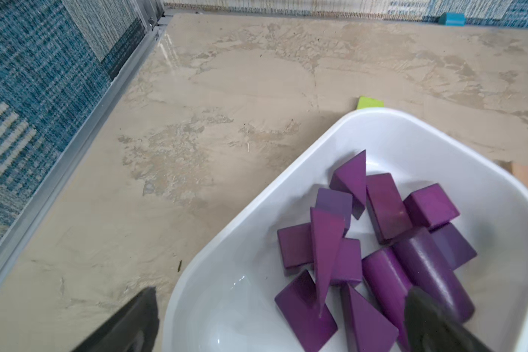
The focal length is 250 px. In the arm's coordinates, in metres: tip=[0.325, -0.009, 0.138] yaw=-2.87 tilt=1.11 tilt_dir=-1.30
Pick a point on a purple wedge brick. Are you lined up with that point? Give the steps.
Purple wedge brick: at (313, 325)
Going straight down, the gripper lands at: (283, 327)
Gap right in the image ≈ 0.021 m
Gap up in the image ≈ -0.001 m
Image right, in the arm's axes = (cos(yaw), sin(yaw)) = (cos(-2.87), sin(-2.87)) = (-0.963, -0.268)
Image up, in the arm's axes = (-sin(yaw), cos(yaw)) = (0.268, -0.963)
Move = gap right × image right + gap up × image up = 0.021 × (-0.963, -0.268) + (-0.001) × (0.268, -0.963) = (-0.020, -0.005) m
Goal = tip + move = (0.325, -0.009) + (-0.020, -0.005) = (0.305, -0.014) m
Length of the move = √((-0.020)² + (-0.005)²) = 0.021 m
Lined up (within 0.02 m)? 0.021 ≥ 0.02, so no
